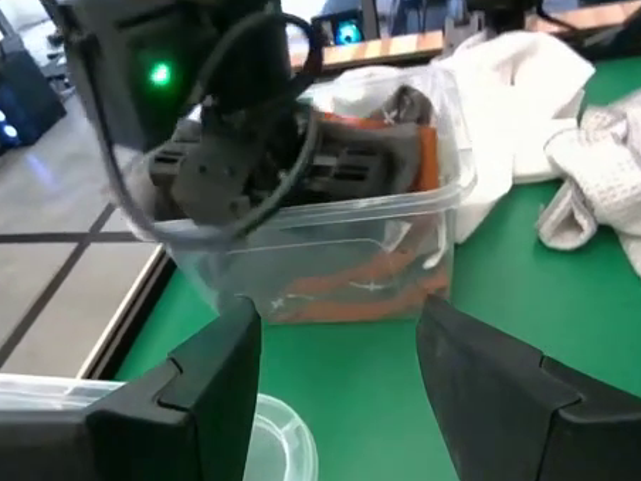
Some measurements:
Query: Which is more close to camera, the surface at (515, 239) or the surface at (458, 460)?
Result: The surface at (458, 460).
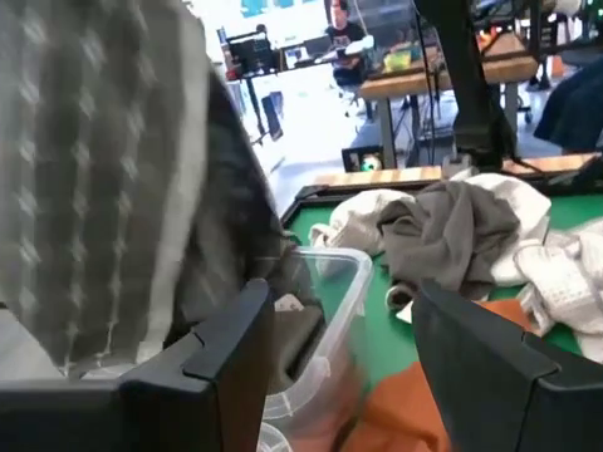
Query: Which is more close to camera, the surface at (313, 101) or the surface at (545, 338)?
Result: The surface at (545, 338).
